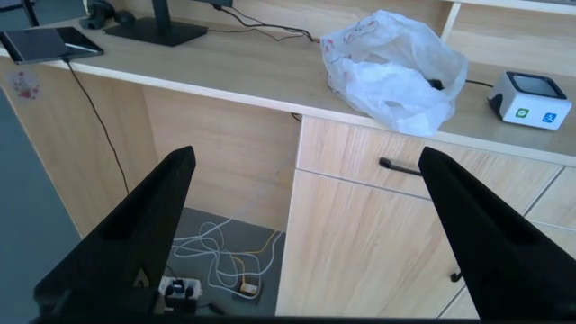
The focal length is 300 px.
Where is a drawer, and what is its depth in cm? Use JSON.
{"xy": [343, 148], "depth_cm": 57.2}
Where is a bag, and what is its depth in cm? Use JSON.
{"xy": [387, 54], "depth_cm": 68.7}
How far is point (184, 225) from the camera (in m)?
1.44
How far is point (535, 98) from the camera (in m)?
0.53
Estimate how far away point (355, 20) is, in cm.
86.1
